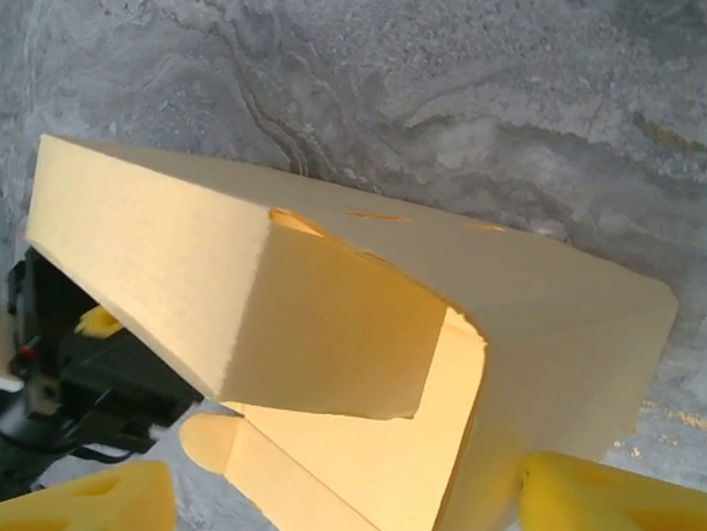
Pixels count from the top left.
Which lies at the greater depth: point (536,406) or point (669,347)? Comparing point (669,347) and point (536,406), the more distant object is point (669,347).
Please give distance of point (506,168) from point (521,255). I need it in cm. A string stretched from point (506,168) to point (521,255) would measure 5.9 centimetres.
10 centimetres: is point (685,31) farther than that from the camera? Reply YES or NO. YES
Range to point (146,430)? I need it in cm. From the viewpoint of this photo, point (146,430) is 23.8 centimetres away.
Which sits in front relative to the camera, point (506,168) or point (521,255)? Of point (506,168) and point (521,255), the shallower in depth is point (521,255).
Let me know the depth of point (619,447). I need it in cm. In camera coordinates, point (619,447) has a depth of 15.8 centimetres.
